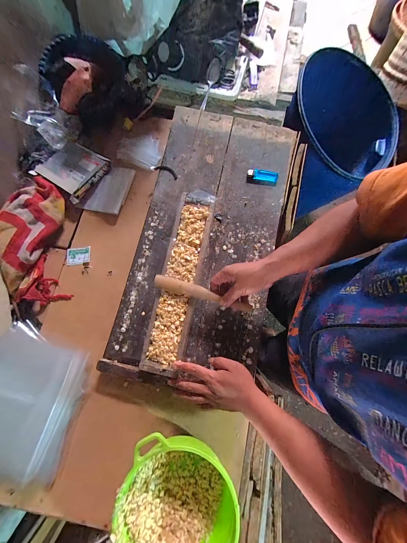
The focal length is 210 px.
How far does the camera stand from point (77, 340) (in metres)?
0.513

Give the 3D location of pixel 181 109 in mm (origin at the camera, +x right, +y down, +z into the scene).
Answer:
(-64, -474, 610)

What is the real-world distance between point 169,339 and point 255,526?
1.390 ft

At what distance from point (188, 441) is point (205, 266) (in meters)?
0.359

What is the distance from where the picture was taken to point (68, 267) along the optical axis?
1.818 ft

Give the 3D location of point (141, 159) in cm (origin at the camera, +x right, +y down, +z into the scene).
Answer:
(-18.4, -33.4, 62.2)

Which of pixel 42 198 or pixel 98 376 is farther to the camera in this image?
pixel 42 198

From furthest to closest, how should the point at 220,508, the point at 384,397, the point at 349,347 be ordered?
the point at 220,508 → the point at 349,347 → the point at 384,397

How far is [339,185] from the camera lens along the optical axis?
0.917m

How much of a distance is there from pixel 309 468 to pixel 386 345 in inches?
8.85

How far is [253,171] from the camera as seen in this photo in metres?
0.563

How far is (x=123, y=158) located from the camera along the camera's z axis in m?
0.613

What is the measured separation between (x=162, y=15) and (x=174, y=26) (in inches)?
2.90

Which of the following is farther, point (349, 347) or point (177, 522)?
point (177, 522)

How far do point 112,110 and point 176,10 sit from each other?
0.301m

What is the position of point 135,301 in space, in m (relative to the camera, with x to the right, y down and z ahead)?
(-0.166, 0.073, 0.511)

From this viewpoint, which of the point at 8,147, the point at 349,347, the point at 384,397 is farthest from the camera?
the point at 8,147

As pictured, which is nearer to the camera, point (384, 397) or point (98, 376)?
point (384, 397)

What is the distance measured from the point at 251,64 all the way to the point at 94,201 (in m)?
0.668

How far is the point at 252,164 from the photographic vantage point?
23.07 inches

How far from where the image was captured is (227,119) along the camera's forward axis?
1.998 feet

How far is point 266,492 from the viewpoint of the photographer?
0.454m

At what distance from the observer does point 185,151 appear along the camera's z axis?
1.946 ft
